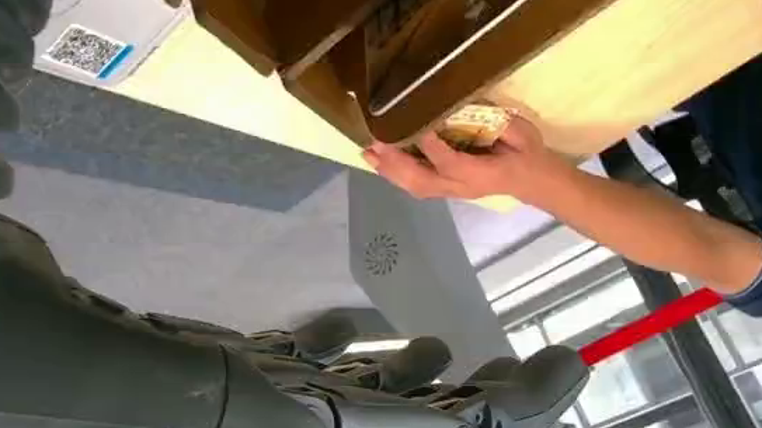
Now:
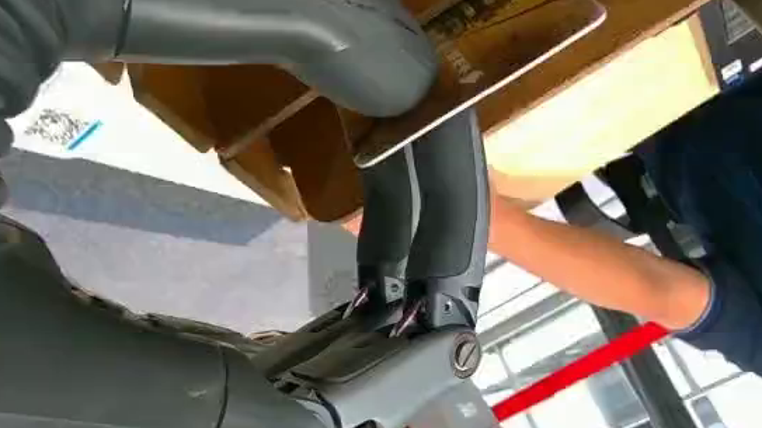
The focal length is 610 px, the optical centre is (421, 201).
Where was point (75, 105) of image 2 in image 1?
[103, 27]
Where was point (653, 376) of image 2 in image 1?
[697, 350]
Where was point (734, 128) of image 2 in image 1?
out of view
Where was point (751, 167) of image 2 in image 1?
out of view
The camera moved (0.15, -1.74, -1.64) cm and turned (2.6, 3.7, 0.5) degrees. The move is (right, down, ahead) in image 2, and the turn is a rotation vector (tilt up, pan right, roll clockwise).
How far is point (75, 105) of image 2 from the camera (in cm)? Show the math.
Same point in image 1: (103, 27)
Lens distortion: small
Without the rotation = (103, 27) rotated by (-2.6, -3.7, -0.5) degrees = (54, 54)
Parallax in y = 54 - 105 = -51 px
Pixels from centre = 54 - 201 = -147 px
Depth = (focal length × move down - pixels from centre × move ahead) / parallax = (610 × (-1.74) - (-147) × (-1.64)) / (-51) = (-1061.4 - 241.08) / (-51) = -1302.48 / (-51) = 25.5 cm
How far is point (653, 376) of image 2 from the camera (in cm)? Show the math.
Same point in image 1: (697, 350)
Lens distortion: small
Without the rotation = (697, 350) rotated by (-2.6, -3.7, -0.5) degrees = (655, 373)
Parallax in y = 373 - 376 = -3 px, too small to triangulate
Depth ≈ 266.4 cm
